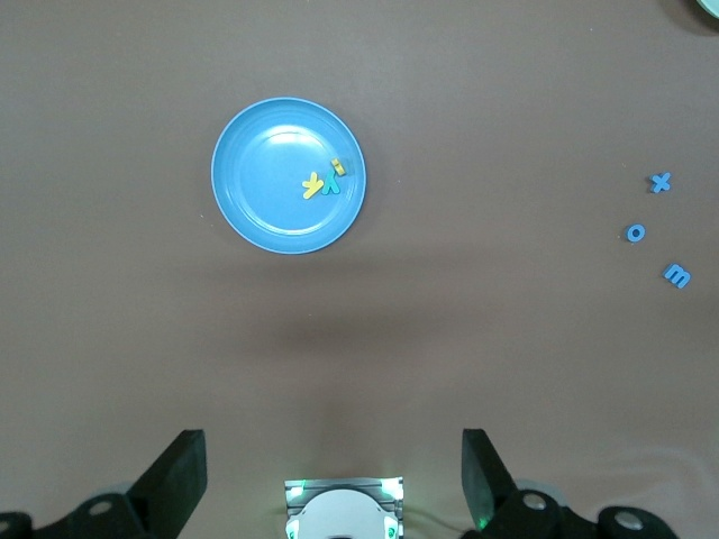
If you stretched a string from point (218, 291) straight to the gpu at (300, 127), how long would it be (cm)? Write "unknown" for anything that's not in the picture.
unknown

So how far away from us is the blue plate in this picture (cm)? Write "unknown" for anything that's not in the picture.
58.1 cm, roughly.

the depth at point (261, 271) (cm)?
Approximately 61.6 cm.

